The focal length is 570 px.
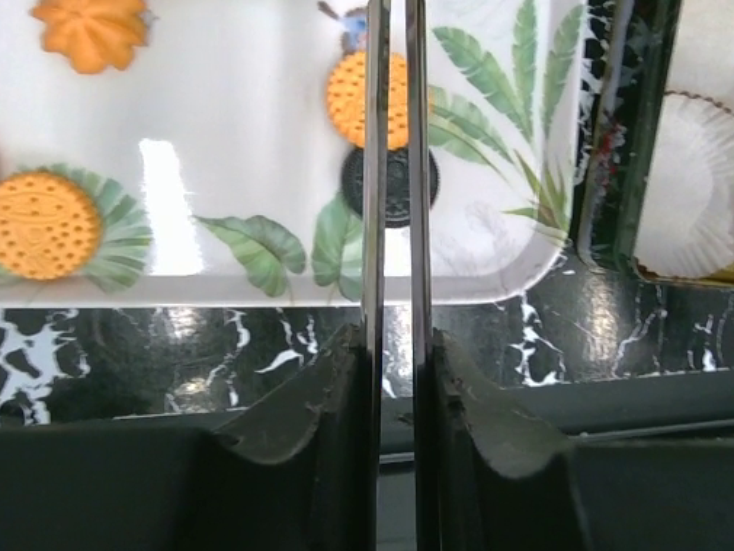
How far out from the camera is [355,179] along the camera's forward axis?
0.868 feet

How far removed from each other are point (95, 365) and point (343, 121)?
169 mm

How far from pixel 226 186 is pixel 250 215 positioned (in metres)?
0.017

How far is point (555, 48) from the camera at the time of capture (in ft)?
0.892

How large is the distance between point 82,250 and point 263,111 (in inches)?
4.01

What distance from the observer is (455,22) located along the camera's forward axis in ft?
0.880

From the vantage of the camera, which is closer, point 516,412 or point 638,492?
point 638,492

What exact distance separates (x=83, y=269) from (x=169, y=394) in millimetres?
73

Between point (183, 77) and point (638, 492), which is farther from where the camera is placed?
point (183, 77)

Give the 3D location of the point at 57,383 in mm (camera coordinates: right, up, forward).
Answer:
(-150, -52, 285)

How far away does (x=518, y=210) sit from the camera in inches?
11.37

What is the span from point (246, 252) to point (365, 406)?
0.168m

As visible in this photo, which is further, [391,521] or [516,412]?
[391,521]

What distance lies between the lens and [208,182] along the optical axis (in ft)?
0.881

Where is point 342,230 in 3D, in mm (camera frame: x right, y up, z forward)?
(-12, 22, 280)

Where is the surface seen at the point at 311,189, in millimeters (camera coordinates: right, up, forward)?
(-26, 41, 274)

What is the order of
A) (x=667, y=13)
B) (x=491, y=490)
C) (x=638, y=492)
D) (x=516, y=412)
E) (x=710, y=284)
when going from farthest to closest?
1. (x=710, y=284)
2. (x=667, y=13)
3. (x=516, y=412)
4. (x=491, y=490)
5. (x=638, y=492)

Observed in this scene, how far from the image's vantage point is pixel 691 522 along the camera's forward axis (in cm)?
3.0

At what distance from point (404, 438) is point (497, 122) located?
18.1cm

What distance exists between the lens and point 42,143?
0.845ft

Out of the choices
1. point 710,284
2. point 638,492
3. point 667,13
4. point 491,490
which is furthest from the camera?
point 710,284

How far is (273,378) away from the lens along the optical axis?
296 millimetres

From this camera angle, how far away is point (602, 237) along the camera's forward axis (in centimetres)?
27.4
